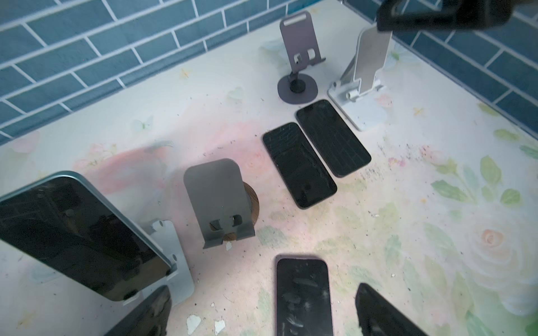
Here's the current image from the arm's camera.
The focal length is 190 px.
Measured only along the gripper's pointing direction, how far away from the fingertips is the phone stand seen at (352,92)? Looks like 0.296 metres.
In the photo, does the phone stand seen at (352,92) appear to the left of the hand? Nope
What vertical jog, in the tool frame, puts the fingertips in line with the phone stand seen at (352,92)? Move the gripper 0.066 metres up.
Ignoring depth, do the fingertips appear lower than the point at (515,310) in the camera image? Nope.
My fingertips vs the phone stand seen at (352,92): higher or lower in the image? In the image, the fingertips appear lower than the phone stand seen at (352,92).
